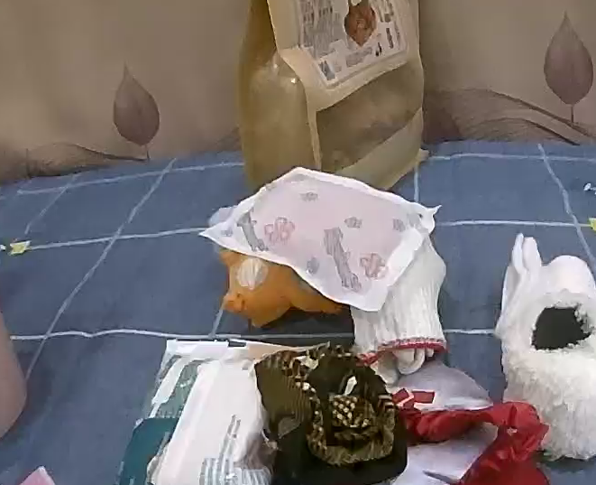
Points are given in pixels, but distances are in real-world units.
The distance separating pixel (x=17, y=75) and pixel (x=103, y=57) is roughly 11 centimeters.
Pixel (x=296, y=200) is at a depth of 28 centimeters.
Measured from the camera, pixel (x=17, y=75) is 56 centimeters away.
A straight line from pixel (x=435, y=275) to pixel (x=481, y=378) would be 6 centimeters long.
